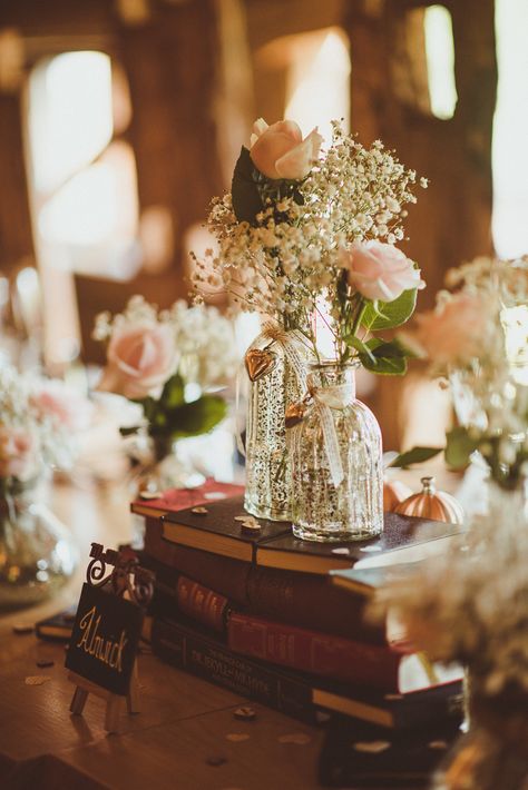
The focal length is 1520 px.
Could you estimate how far the red book at 334,657 is from the camera? Measure in centimeters. A rough figure will do. Just the number. 99
What length does the lace wrapped jar at 269,420 have? Measure in centimeters. A rough figure will do. Just the number. 14
How far should the jaws open to grab the small wooden easel? Measure in centimeters. A rough figure will do. Just the number. 7
length the small wooden easel please
Measure in centimeters. A rough figure will do. Just the number. 13
